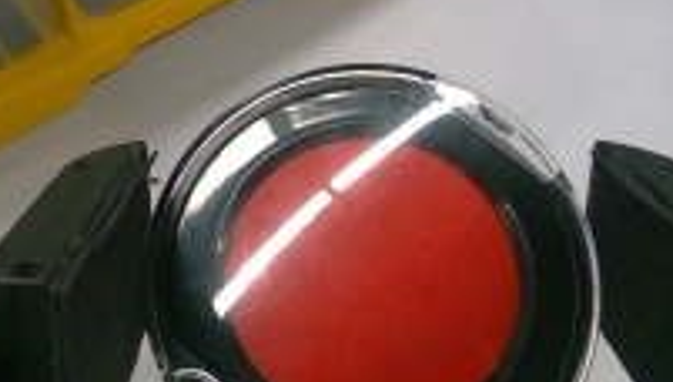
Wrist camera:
Report the depth value at the point at column 587, row 159. (Unit: inches)

12.1

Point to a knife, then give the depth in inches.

not in the image

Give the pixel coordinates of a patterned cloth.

not in view

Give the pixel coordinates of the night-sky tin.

no night-sky tin in view

Which is farther from the spot the photo was taken from, the round compact at pixel column 376, row 286 or the point at column 58, row 58?

point at column 58, row 58

